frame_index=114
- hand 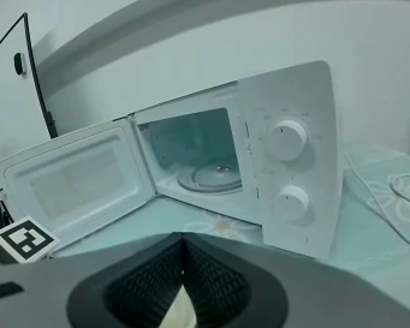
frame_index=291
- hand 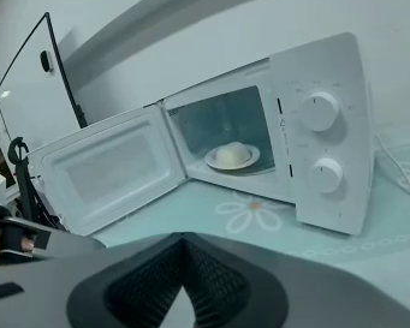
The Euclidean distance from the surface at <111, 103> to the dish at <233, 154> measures 96.4 centimetres.
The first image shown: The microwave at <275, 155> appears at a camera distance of 18.6 centimetres.
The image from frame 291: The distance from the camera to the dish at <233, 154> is 42.6 centimetres.
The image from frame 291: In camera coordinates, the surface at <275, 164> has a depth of 29.9 centimetres.
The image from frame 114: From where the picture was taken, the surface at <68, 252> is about 34.6 centimetres away.
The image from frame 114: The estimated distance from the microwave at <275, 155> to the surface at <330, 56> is 83.4 centimetres.
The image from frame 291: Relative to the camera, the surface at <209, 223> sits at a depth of 36.4 centimetres.
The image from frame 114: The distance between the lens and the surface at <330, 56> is 66.7 centimetres.
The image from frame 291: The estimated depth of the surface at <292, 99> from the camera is 19.2 centimetres.
